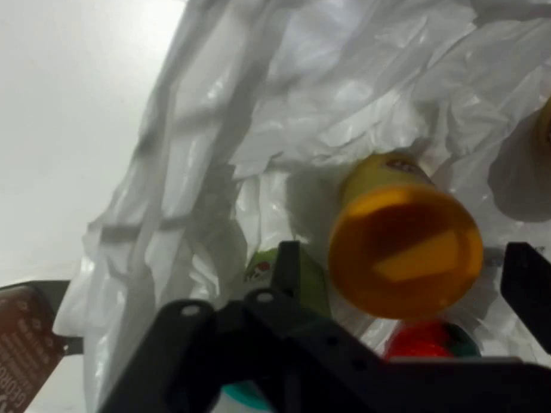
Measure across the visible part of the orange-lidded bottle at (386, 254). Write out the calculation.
Actual size ≈ 4.9 cm
Opposite edges: (345, 298), (444, 193)
Size in the image = sqrt((444 - 345)^2 + (298 - 193)^2) = 144 px
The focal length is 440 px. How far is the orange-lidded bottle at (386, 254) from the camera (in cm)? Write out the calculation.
Depth = focal length * actual size / size in the image = 440 * 4.9 / 144 = 15.0 cm
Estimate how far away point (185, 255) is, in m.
0.160
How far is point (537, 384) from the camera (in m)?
0.089
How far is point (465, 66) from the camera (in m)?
0.160
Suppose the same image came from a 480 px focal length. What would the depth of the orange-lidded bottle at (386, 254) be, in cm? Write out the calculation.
Depth = focal length * actual size / size in the image = 480 * 4.9 / 144 = 16.3 cm
